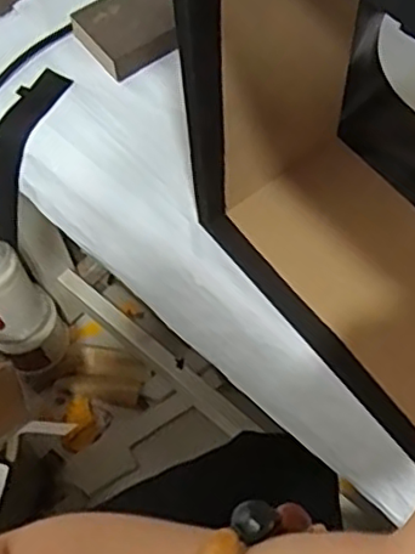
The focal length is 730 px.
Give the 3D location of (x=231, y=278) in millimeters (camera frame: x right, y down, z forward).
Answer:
(17, 1, 510)

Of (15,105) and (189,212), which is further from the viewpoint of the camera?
(15,105)

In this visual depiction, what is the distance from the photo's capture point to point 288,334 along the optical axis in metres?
0.496

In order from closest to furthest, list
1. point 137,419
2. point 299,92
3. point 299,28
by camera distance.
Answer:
point 299,28 < point 299,92 < point 137,419

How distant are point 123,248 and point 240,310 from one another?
0.110 meters

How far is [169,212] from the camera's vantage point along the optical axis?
0.535 m

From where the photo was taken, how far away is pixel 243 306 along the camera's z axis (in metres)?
0.508

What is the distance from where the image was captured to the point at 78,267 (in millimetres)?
1245

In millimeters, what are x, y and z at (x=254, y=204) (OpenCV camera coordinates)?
(33, -52, 516)

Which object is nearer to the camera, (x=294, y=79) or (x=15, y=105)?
(x=294, y=79)

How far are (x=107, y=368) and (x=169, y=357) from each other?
0.618 ft

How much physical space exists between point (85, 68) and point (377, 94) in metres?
0.236

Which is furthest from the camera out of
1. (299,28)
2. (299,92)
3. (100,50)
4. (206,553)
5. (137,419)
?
(137,419)

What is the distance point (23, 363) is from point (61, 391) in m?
0.077

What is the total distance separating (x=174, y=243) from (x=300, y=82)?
0.150 m

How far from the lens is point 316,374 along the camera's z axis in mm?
490

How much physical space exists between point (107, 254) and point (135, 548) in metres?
0.308

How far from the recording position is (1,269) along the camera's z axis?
1.003 meters

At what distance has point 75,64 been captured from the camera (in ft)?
1.923

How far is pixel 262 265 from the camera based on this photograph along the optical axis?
501mm

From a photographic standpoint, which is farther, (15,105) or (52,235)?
(52,235)

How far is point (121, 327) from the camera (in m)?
1.151

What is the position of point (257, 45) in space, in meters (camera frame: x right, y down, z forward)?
(0.028, -0.129, 0.396)
